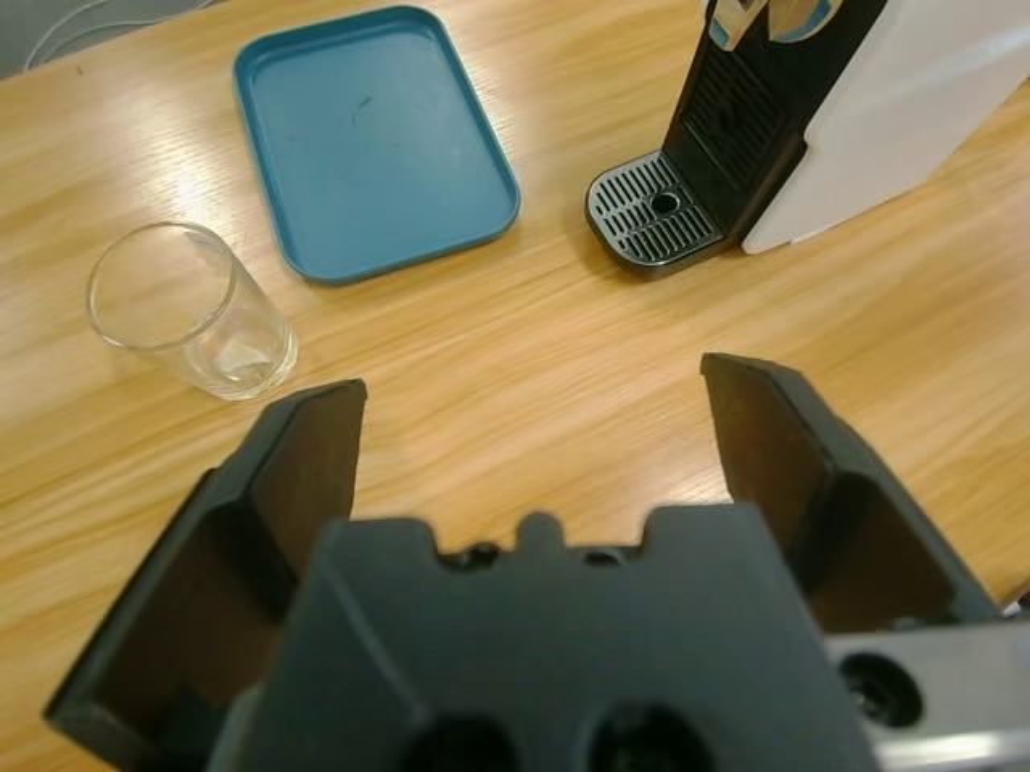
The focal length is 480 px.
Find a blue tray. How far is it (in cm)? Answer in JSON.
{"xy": [383, 168], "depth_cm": 35.7}
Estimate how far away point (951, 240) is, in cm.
36.5
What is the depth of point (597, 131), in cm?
37.9
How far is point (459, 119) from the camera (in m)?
0.37
